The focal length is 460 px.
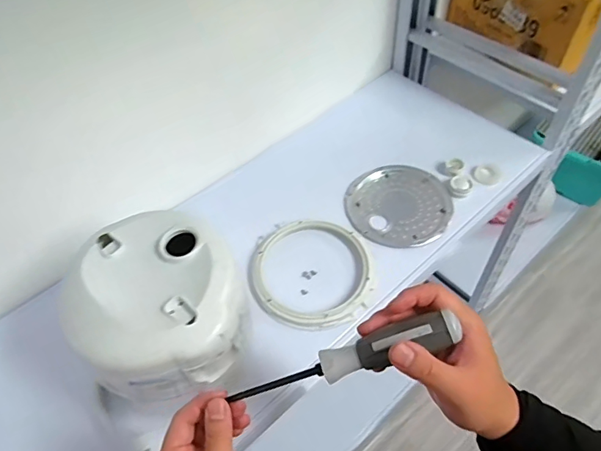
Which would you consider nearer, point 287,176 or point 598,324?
point 287,176

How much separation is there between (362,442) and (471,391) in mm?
1269

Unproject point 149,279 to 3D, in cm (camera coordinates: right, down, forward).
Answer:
(-17.1, 6.0, 51.6)

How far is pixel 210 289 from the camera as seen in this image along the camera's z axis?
50.2cm

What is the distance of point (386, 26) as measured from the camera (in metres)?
1.017

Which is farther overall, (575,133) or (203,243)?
(575,133)

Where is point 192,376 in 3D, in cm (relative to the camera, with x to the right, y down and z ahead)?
(-12.0, 16.6, 51.2)

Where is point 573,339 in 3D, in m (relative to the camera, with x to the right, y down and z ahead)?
(1.041, 0.433, 1.776)

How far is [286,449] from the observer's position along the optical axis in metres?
1.443

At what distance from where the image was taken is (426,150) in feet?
3.633

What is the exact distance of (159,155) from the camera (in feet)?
3.545

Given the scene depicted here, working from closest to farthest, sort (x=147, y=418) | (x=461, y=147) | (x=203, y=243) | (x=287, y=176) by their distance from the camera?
(x=203, y=243)
(x=147, y=418)
(x=461, y=147)
(x=287, y=176)

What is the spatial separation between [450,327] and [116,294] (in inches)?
13.70

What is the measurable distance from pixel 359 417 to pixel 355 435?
57 millimetres

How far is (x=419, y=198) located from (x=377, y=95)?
0.395 m

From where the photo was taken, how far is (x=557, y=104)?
0.863 m

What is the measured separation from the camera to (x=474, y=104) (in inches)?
43.03

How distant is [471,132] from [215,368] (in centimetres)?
77.3

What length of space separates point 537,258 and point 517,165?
0.929m

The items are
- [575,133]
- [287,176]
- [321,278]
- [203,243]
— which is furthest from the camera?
[287,176]

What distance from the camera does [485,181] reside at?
0.845 m

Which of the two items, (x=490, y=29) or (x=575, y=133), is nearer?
(x=575, y=133)

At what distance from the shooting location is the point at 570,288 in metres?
1.734
